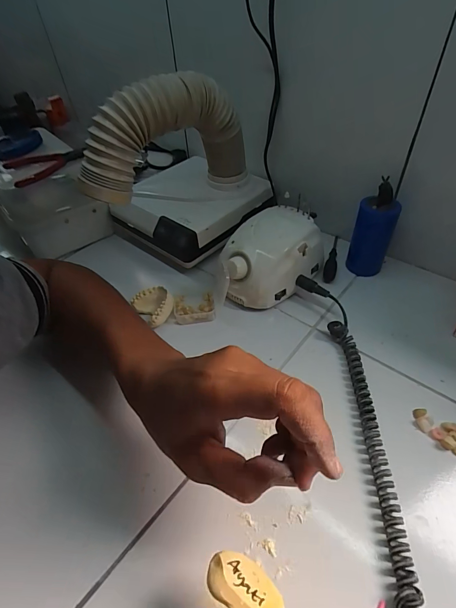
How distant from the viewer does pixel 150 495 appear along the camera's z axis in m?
0.299

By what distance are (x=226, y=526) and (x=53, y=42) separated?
2.844 feet

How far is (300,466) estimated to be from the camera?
0.194 metres

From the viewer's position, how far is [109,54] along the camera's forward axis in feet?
2.038

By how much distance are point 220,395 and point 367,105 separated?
0.524 metres

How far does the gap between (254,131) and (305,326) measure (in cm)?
41.1

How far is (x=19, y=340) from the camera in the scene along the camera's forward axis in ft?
1.066

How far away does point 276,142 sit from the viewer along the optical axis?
59.1cm

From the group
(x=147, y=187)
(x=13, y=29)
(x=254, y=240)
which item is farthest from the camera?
(x=13, y=29)

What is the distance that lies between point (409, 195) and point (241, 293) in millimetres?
303

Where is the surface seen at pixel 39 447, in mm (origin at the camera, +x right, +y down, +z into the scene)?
(-195, 149, 345)

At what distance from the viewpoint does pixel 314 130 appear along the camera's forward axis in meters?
0.560

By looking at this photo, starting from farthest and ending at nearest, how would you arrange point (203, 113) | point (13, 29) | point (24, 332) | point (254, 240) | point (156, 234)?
point (13, 29) → point (156, 234) → point (254, 240) → point (203, 113) → point (24, 332)

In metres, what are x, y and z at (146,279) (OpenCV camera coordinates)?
(-0.124, -0.037, 0.510)

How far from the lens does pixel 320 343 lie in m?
0.407

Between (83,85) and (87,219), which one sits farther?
(83,85)

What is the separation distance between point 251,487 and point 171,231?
1.191 ft

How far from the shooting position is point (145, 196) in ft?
1.715

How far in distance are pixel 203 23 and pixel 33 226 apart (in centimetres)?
40.1

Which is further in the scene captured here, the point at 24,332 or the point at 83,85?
the point at 83,85

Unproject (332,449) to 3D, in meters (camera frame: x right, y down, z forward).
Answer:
(0.053, 0.075, 0.171)

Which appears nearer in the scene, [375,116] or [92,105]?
[375,116]

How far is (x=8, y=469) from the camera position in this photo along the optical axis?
1.093ft
